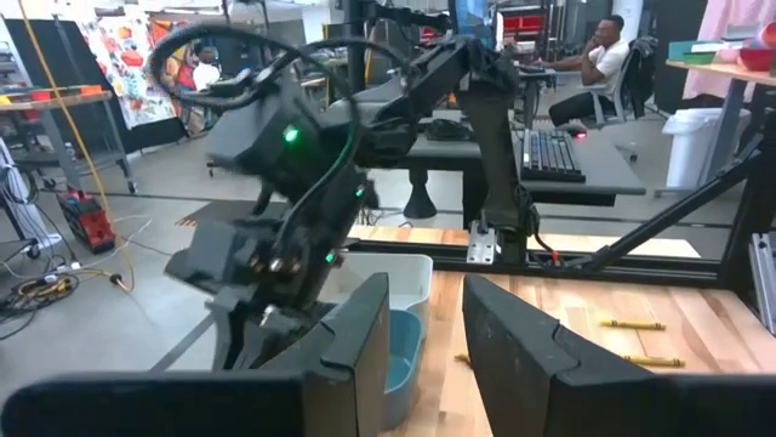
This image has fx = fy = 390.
Question: Is the teal bin at pixel 405,322 beyond where the jaws end up after a 75 centimetres advance along their pointing direction?
Answer: no

